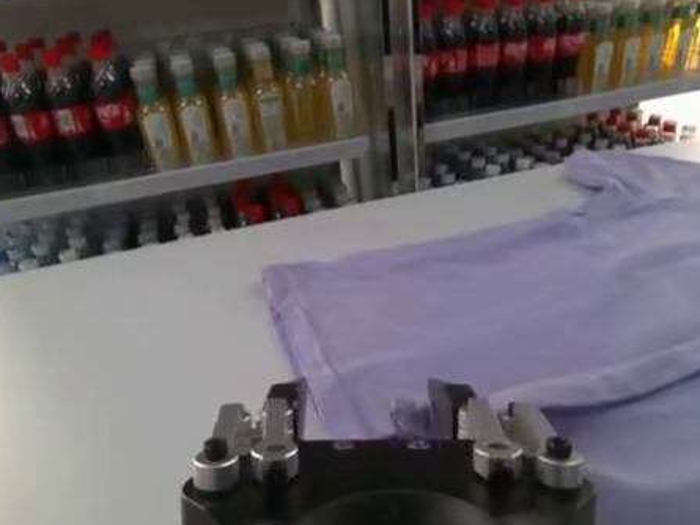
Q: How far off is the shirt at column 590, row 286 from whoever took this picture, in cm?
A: Estimated at 38 cm.
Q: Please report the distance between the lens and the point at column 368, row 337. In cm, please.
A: Somewhere near 35 cm.
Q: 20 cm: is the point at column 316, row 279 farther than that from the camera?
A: Yes.
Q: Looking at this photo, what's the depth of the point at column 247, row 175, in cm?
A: Looks like 103 cm.
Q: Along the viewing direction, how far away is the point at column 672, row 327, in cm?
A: It's about 33 cm away.
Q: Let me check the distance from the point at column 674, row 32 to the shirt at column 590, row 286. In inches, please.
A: Straight line: 45 in.
